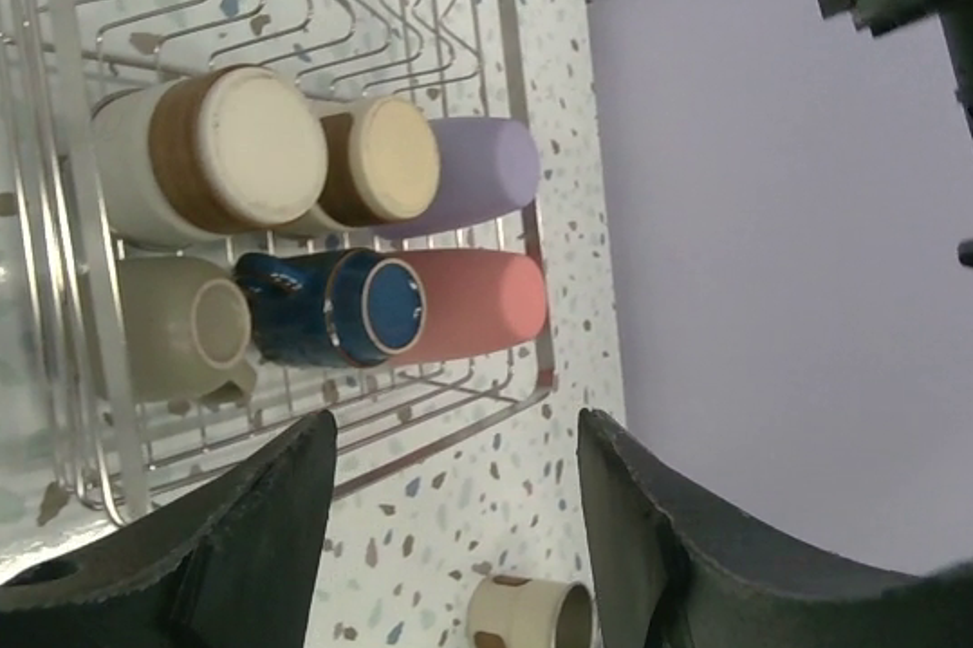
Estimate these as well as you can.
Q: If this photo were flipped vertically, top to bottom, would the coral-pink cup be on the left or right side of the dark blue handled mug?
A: Right.
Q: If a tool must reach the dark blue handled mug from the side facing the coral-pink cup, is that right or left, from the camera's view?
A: Right.
